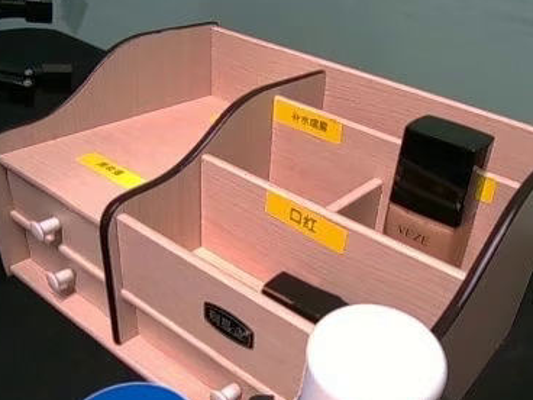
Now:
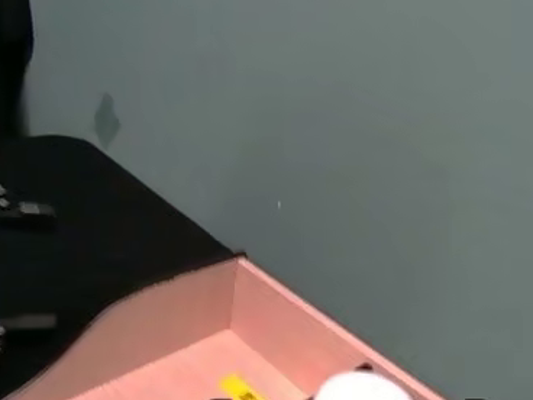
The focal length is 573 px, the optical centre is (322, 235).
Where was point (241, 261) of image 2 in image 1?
[214, 28]
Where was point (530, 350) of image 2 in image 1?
[460, 98]
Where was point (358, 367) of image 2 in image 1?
[314, 72]
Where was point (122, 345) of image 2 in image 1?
[128, 86]
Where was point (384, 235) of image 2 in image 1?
[333, 34]
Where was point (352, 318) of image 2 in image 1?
hidden
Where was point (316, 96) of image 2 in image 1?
out of view
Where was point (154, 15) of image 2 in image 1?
out of view
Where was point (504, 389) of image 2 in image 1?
hidden
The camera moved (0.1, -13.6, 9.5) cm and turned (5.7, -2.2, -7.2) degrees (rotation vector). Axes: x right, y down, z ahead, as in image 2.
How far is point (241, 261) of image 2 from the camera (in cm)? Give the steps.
Match in image 1: (214, 28)
Lens distortion: small
Corrected for the turn = (214, 28) rotated by (-5.7, 2.2, 7.2) degrees = (262, 81)
Disparity in y = 81 - 261 = -180 px
Pixels from centre = 81 - 235 = -154 px
Depth = (focal length × move down - pixels from centre × move ahead) / disparity = (573 × (-13.6) - (-154) × 9.5) / (-180) = (-7792.8 - (-1463)) / (-180) = -6329.8 / (-180) = 35.2 cm
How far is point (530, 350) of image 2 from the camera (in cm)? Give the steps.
Match in image 1: (460, 98)
Lens distortion: small
Corrected for the turn = (460, 98) rotated by (-5.7, 2.2, 7.2) degrees = (493, 175)
Disparity in y = 175 - 350 = -175 px
Pixels from centre = 175 - 235 = -60 px
Depth = (focal length × move down - pixels from centre × move ahead) / disparity = (573 × (-13.6) - (-60) × 9.5) / (-175) = (-7792.8 - (-570)) / (-175) = -7222.8 / (-175) = 41.3 cm
